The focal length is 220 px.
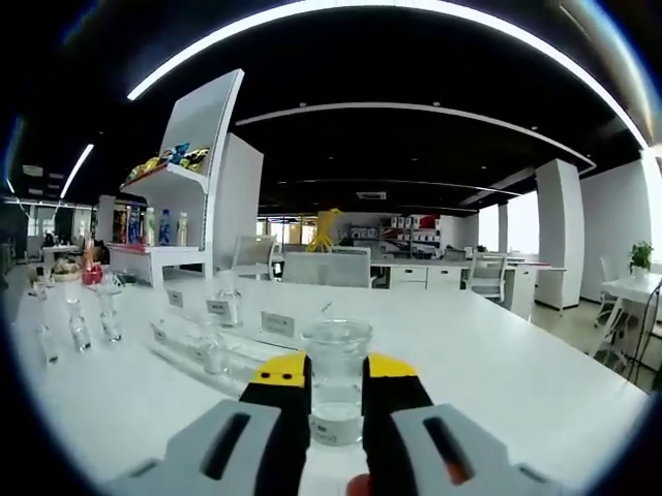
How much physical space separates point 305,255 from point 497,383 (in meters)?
1.026

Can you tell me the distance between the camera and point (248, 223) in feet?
11.098

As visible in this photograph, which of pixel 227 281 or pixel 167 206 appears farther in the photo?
pixel 167 206

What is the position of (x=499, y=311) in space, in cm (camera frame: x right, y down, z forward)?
(54.3, 21.3, 57.7)

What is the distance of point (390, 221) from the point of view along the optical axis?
506.3 centimetres

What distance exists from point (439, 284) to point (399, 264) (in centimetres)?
50.1

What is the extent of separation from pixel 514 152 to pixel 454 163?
1.326 meters

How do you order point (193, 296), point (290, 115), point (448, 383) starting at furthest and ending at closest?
point (290, 115) > point (193, 296) > point (448, 383)

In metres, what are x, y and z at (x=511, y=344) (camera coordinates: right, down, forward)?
(0.381, 0.213, 0.337)

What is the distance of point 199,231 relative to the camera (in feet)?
3.186

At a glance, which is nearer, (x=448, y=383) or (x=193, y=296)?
(x=448, y=383)

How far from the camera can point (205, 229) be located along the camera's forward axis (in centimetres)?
98.2

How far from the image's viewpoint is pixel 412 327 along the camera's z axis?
1.712ft

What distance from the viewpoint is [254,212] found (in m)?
3.547

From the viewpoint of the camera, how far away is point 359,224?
206.26 inches

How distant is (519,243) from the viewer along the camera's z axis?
361.1 cm

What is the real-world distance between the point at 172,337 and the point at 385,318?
1.731 feet
